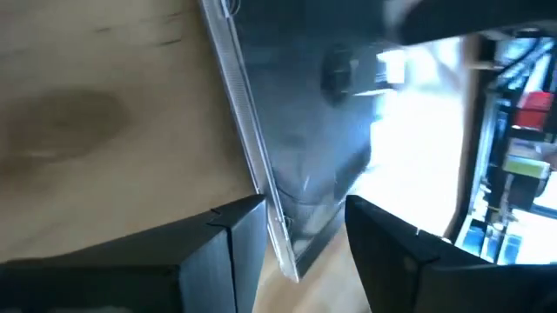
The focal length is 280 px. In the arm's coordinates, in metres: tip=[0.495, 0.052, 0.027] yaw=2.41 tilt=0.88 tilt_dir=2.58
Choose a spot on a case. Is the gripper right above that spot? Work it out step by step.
Case: pixel (283, 243)
Going straight down, the gripper lands at: (267, 193)
Offset right in the image ≈ 0.006 m
Offset up in the image ≈ -0.025 m
Image right, in the arm's axes = (cos(yaw), sin(yaw)) = (cos(2.41), sin(2.41)) = (-0.744, 0.668)
Image up, in the arm's axes = (-sin(yaw), cos(yaw)) = (-0.668, -0.744)
Move = offset right × image right + offset up × image up = 0.006 × (-0.744, 0.668) + (-0.025) × (-0.668, -0.744) = (0.012, 0.023) m
New position = tip + move = (0.495, 0.052) + (0.012, 0.023) = (0.507, 0.075) m
Length of the move = √(0.012² + 0.023²) = 0.026 m
Lined up (within 0.02 m)? 0.026 ≥ 0.02, so no
